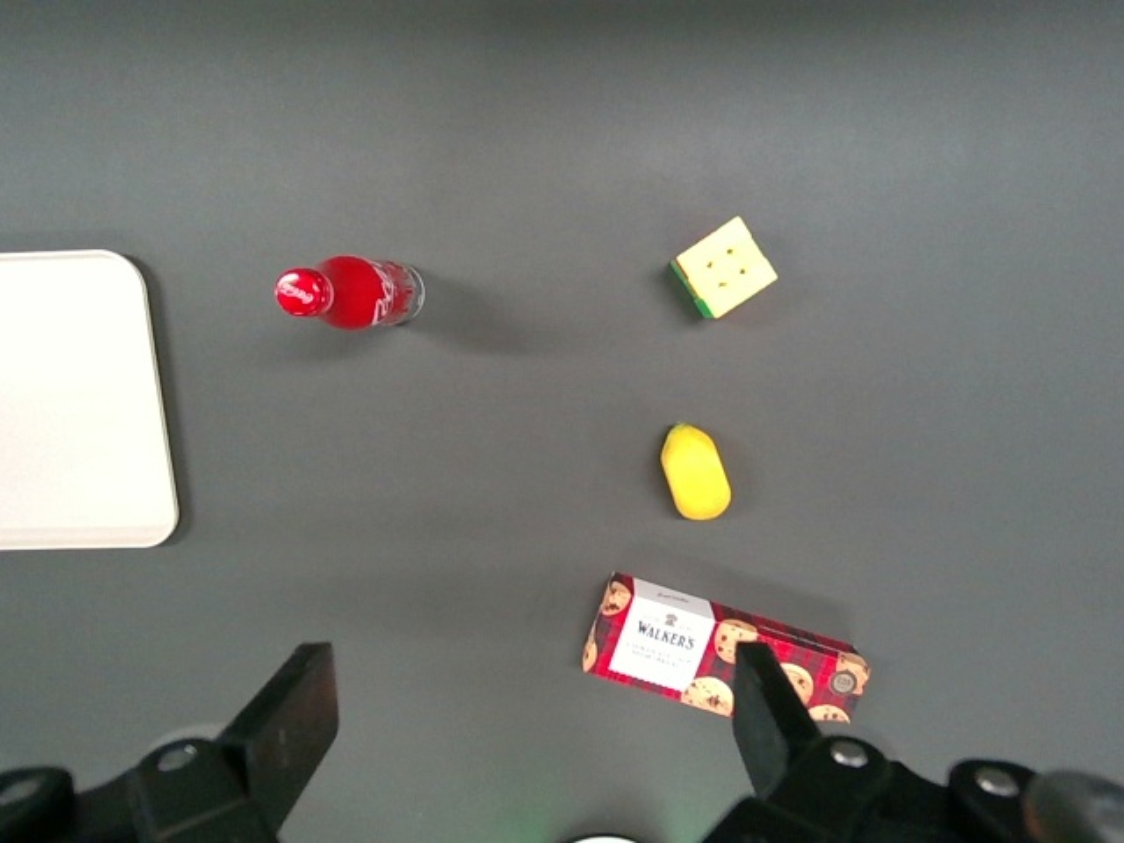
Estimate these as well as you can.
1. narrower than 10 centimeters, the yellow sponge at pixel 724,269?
yep
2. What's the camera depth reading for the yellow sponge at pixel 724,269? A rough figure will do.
50 centimeters
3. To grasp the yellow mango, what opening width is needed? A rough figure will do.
4 centimeters
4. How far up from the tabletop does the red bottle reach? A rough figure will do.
20 centimeters
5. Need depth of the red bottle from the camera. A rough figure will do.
41 centimeters
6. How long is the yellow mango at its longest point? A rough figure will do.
8 centimeters
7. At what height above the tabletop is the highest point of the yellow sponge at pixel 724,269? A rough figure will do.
7 centimeters
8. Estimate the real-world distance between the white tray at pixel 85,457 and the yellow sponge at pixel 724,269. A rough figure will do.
58 centimeters
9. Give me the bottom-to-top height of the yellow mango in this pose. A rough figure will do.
6 centimeters
